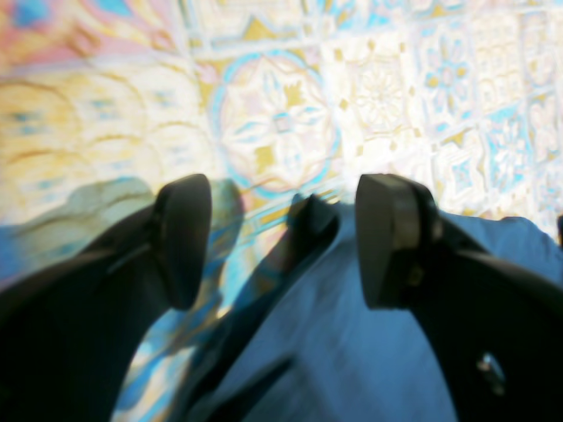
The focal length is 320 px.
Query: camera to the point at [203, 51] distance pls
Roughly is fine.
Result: 7 inches.
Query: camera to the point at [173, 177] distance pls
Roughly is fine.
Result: 6 inches.
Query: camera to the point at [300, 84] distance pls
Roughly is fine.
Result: 8 inches.
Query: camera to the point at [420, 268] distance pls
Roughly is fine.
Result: 3 inches.
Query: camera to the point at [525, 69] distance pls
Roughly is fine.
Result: 13 inches.
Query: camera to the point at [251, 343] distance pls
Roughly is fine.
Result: 7 inches.
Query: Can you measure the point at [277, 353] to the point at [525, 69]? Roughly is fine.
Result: 15 inches.
